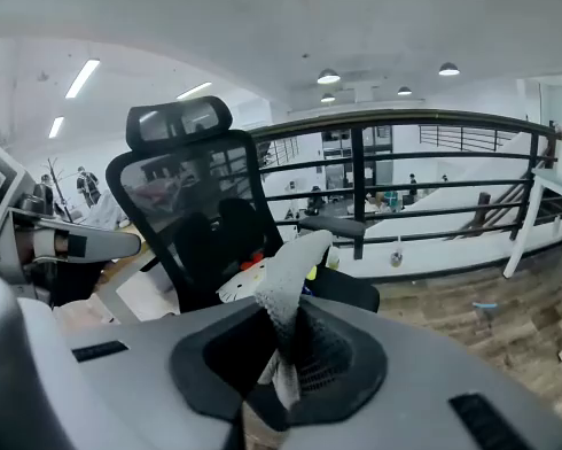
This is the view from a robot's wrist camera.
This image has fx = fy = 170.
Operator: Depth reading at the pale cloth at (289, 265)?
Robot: 4.1 inches.
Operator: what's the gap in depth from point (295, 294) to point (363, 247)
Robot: 38.8 inches.
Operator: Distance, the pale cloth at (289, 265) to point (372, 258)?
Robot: 46.6 inches.
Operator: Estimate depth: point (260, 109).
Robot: 168.7 inches.
